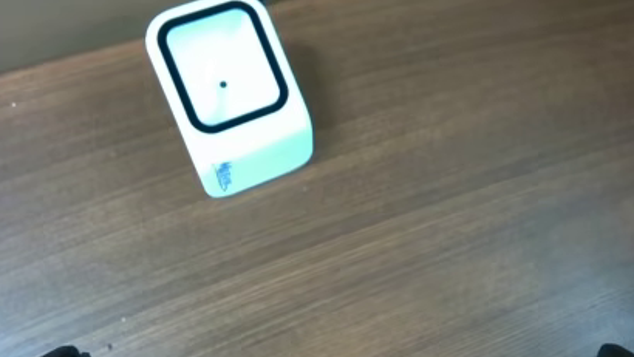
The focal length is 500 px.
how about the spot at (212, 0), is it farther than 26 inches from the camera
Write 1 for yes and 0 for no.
0

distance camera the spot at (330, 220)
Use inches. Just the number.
15.7

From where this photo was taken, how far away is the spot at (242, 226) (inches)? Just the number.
15.6

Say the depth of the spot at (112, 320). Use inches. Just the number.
14.3

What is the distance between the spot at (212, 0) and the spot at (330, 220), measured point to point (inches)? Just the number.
7.3

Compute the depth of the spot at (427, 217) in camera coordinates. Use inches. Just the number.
15.9

